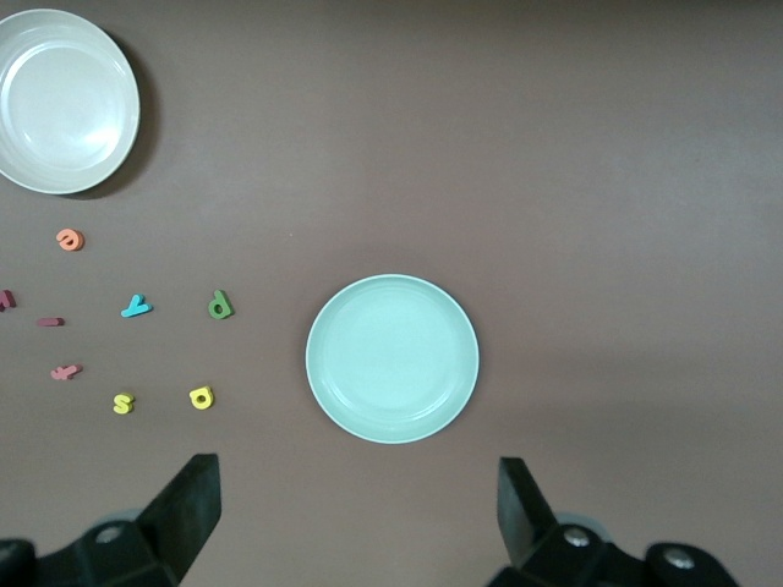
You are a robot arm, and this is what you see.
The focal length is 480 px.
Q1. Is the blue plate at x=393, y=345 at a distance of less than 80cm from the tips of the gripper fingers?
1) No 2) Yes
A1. 2

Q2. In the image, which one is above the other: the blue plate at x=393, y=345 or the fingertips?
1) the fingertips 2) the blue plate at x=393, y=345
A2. 2

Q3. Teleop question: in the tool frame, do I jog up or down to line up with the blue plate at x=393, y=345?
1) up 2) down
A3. 2

